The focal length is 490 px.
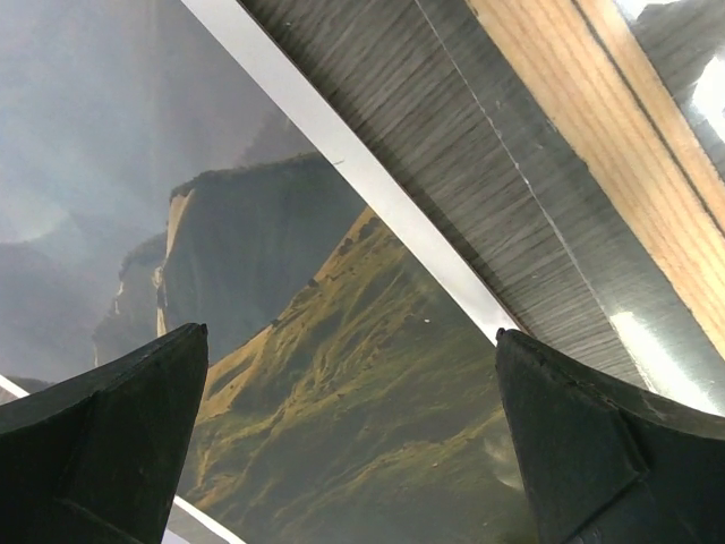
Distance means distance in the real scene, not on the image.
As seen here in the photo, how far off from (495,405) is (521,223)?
0.085 m

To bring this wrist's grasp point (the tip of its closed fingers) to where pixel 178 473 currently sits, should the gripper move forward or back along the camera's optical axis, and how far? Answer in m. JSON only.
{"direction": "back", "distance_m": 0.023}

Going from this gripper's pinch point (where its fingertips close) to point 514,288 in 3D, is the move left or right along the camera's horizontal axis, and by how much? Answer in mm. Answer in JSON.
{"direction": "right", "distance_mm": 51}

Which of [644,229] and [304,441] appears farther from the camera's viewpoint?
[304,441]

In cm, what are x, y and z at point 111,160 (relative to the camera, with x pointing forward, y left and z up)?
(16.5, 8.5, 3.8)

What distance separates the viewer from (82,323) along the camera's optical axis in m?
0.235

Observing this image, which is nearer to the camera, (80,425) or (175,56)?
(80,425)

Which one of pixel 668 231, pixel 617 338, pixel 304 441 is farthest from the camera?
pixel 304 441

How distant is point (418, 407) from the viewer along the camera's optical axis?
0.207 m

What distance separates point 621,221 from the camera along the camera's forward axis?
0.427 ft

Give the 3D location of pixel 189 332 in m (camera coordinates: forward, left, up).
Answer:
(0.134, 0.048, -0.017)

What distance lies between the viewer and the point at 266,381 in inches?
8.87

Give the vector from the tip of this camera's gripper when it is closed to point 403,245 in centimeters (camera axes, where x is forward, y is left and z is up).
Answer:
(0.5, -1.7, 2.7)

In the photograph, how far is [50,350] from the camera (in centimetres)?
26.2

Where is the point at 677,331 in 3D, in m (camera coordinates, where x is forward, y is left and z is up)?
(0.147, -0.095, -0.018)

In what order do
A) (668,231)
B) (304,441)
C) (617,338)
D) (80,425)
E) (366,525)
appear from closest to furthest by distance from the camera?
(80,425) < (668,231) < (617,338) < (304,441) < (366,525)

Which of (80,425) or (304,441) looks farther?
(304,441)

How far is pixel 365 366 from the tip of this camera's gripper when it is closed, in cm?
5.3

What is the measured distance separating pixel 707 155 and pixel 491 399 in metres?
0.112

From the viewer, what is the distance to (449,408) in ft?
0.658

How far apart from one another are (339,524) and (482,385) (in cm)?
17.6

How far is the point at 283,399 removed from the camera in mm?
231

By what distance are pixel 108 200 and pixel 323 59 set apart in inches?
4.02

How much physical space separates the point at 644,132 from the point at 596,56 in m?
0.022

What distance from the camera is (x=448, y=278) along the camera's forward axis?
0.519 feet

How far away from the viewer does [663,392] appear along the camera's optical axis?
0.536 ft
